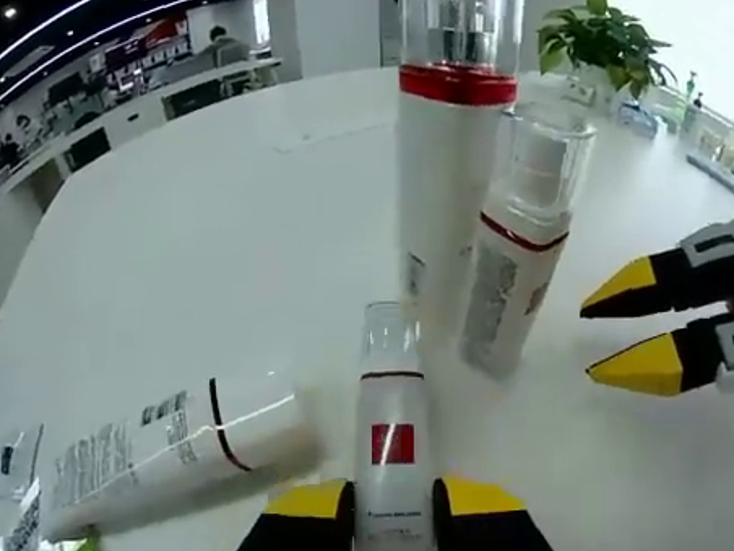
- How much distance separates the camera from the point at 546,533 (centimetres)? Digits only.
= 10
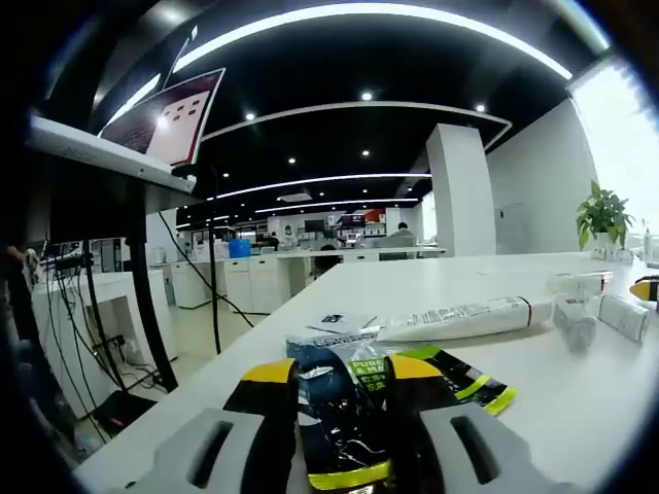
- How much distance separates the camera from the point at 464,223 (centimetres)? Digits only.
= 241
